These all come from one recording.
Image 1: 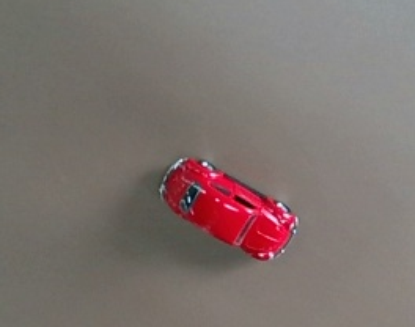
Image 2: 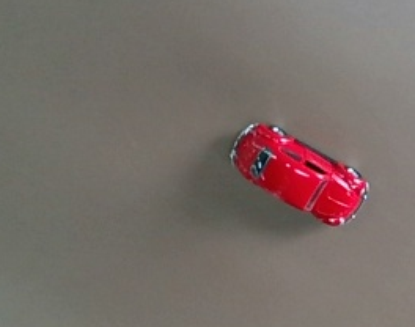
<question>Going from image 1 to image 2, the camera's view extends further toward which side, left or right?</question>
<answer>Left</answer>
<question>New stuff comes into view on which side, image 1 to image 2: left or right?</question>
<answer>Left</answer>
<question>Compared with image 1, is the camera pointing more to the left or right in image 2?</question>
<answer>Left</answer>
